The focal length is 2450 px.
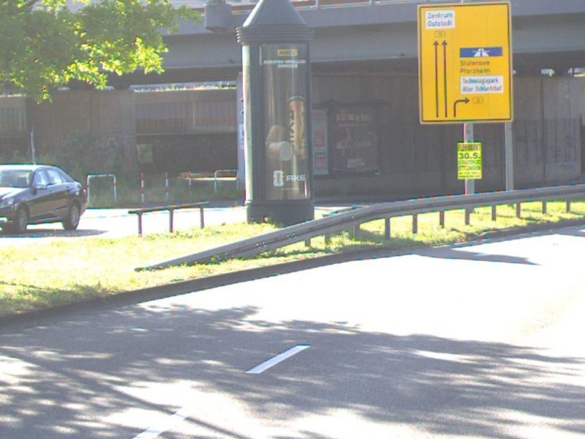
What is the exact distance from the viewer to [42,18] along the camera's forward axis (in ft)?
113

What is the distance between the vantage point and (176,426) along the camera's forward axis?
16.7m

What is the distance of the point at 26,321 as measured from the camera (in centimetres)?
2529

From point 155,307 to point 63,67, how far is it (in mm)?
4286

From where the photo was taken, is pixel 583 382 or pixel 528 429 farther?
pixel 583 382

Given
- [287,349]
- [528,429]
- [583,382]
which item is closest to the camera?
[528,429]

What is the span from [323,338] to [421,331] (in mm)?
1811

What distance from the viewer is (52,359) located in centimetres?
2186

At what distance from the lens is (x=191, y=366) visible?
21.4m

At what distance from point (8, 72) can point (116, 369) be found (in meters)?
12.2

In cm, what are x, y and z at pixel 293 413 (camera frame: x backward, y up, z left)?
(-1766, -139, -1)

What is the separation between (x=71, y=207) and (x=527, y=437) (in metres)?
38.1

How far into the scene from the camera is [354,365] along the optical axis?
21.9m

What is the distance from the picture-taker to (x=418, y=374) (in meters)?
21.3

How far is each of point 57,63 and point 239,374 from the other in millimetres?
12205

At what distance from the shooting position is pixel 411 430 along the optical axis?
16.7 m

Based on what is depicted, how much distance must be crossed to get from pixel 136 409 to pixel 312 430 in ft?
6.39

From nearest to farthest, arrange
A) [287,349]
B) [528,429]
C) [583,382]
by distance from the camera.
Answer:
1. [528,429]
2. [583,382]
3. [287,349]

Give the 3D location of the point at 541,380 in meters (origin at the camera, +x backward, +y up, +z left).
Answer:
(-21.02, -1.38, -2.15)

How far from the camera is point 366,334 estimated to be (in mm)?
25837

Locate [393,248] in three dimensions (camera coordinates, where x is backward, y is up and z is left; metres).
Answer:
(-44.36, -0.52, -1.84)
